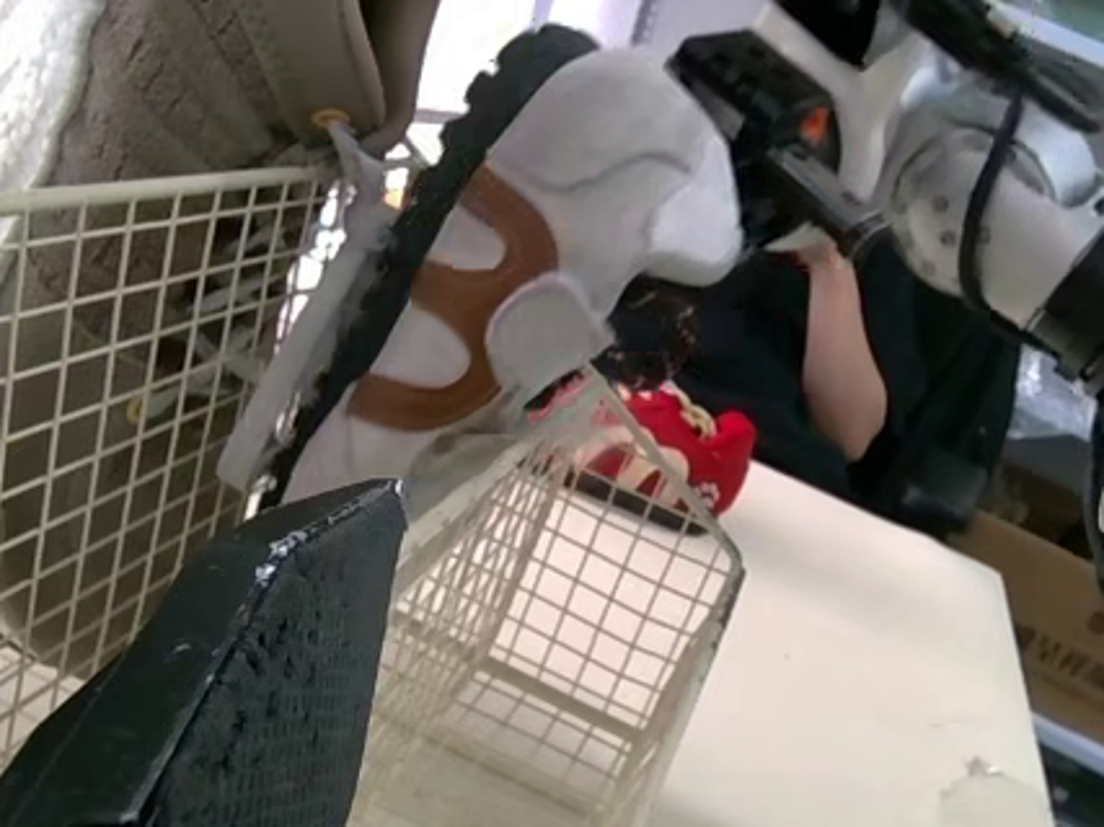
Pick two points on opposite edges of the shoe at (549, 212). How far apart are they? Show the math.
Real size ≈ 10.0 cm
Opposite edges: (320, 392), (693, 101)
Apparent size = √((693 − 320)² + (392 − 101)²) = 473 px
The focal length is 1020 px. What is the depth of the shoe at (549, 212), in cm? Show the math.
Depth = focal length × real size ÷ apparent size = 1020 × 10.0 ÷ 473 = 21.6 cm
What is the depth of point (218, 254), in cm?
22.9
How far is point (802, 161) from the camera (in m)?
0.256
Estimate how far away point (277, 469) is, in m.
0.222
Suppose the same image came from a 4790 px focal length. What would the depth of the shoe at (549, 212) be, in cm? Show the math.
Depth = focal length × real size ÷ apparent size = 4790 × 10.0 ÷ 473 = 101.3 cm
